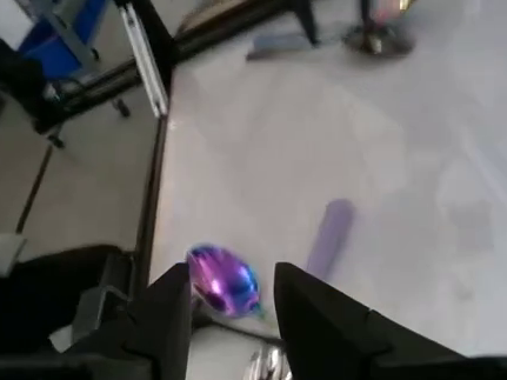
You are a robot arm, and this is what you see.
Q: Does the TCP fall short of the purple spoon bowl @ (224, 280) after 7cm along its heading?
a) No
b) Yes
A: b
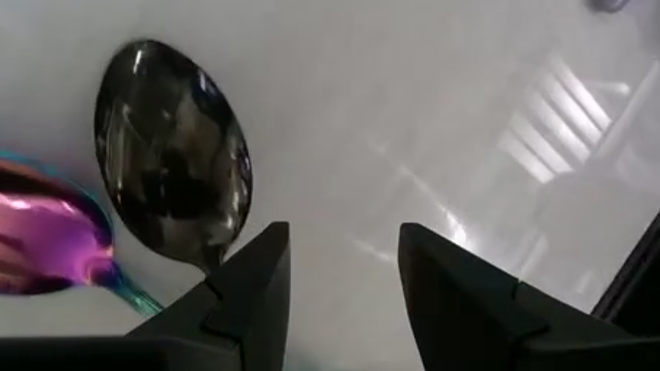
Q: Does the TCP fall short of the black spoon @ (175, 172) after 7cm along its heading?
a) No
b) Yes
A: a
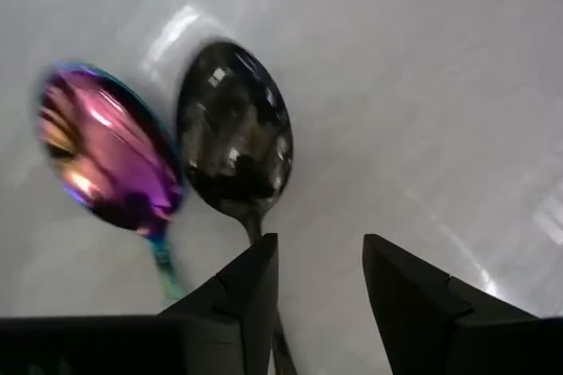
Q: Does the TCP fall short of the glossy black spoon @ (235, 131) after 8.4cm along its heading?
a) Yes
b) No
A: b
